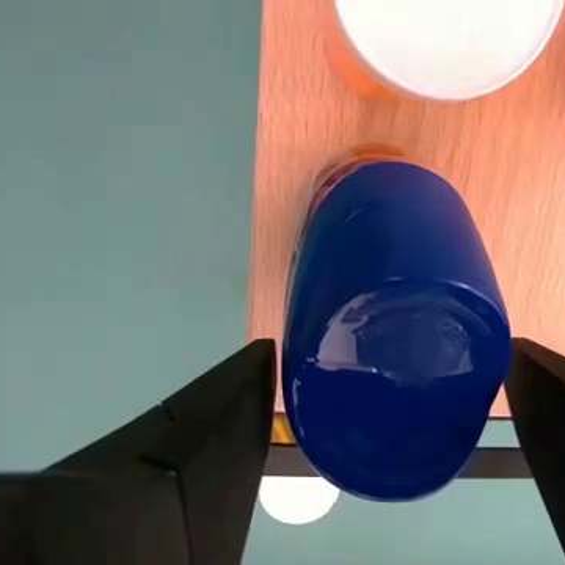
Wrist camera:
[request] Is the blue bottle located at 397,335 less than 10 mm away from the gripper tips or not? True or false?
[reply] false
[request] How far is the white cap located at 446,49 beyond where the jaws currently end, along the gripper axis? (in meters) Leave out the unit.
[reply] 0.011
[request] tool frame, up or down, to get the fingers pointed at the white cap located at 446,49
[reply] up
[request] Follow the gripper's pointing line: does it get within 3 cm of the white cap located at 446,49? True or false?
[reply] false
